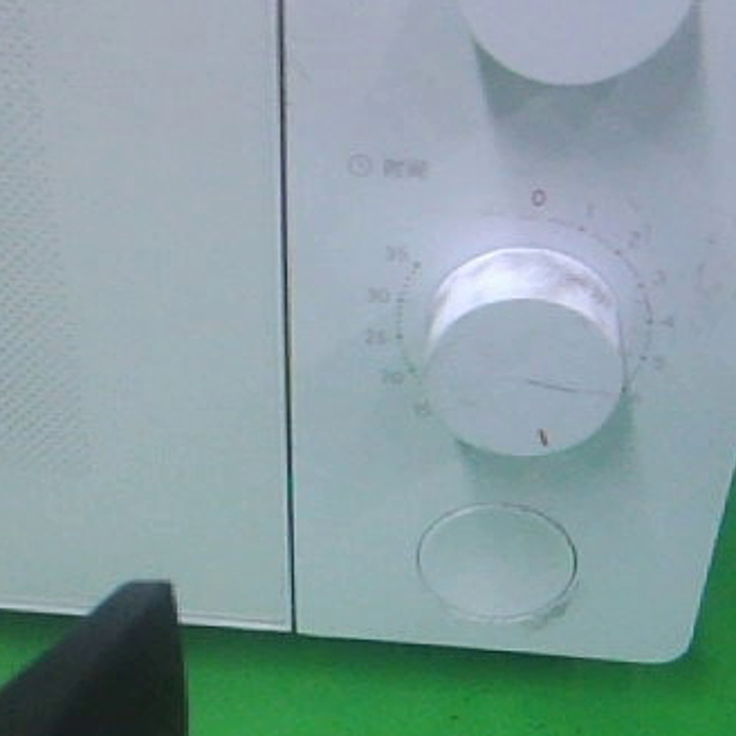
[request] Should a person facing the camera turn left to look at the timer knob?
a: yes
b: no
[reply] a: yes
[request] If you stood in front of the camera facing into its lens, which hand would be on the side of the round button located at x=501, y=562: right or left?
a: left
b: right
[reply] a: left
